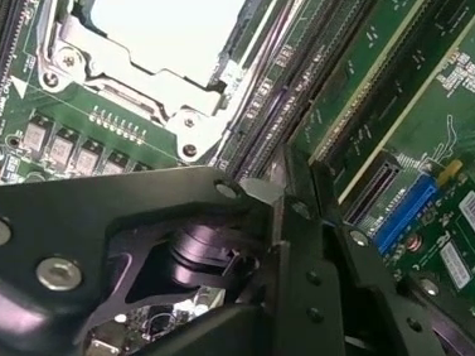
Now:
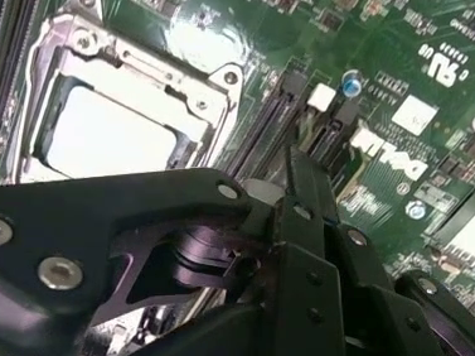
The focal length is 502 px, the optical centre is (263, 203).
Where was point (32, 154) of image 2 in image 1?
[70, 14]
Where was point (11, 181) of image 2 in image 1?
[42, 54]
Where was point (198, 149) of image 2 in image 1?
[275, 1]
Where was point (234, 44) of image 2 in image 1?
out of view
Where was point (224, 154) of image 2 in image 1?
[304, 13]
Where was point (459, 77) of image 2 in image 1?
out of view
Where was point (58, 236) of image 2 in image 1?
on the gripper
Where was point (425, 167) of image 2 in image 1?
out of view
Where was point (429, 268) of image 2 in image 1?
out of view
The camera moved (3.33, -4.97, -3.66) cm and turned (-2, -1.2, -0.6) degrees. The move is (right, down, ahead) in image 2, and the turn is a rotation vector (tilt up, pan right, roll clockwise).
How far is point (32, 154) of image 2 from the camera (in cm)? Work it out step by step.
Match in image 1: (70, 14)
Lens distortion: small
Corrected for the turn = (70, 14) rotated by (2, 1.2, 0.6) degrees = (81, -7)
Parallax in y = -7 - 154 = -161 px
Pixels from centre = -7 - 203 = -210 px
Depth = (focal length * move down - pixels from centre * move ahead) / parallax = (502 * (-4.97) - (-210) * (-3.66)) / (-161) = (-2494.94 - 768.6) / (-161) = -3263.54 / (-161) = 20.3 cm
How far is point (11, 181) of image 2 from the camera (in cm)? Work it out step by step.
Match in image 1: (42, 54)
Lens distortion: small
Corrected for the turn = (42, 54) rotated by (2, 1.2, 0.6) degrees = (54, 34)
Parallax in y = 34 - 181 = -147 px
Pixels from centre = 34 - 203 = -169 px
Depth = (focal length * move down - pixels from centre * move ahead) / parallax = (502 * (-4.97) - (-169) * (-3.66)) / (-147) = (-2494.94 - 618.54) / (-147) = -3113.48 / (-147) = 21.2 cm
